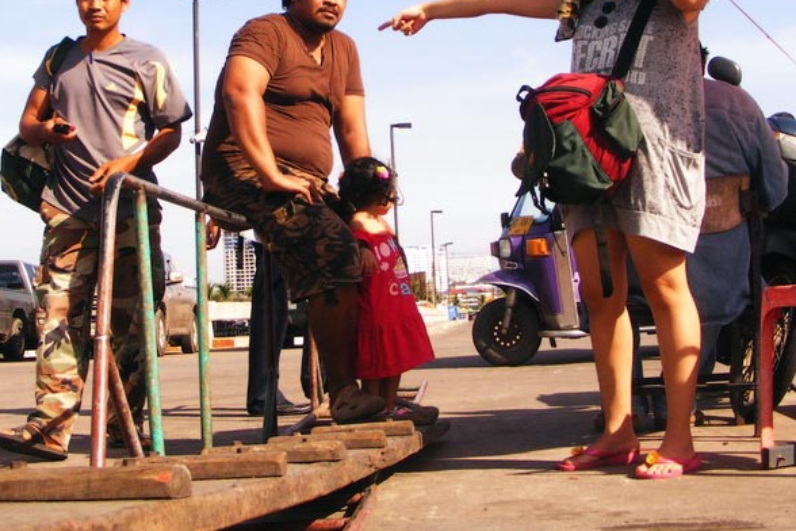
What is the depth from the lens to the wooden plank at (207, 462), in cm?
344.5
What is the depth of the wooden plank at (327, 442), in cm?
463.7
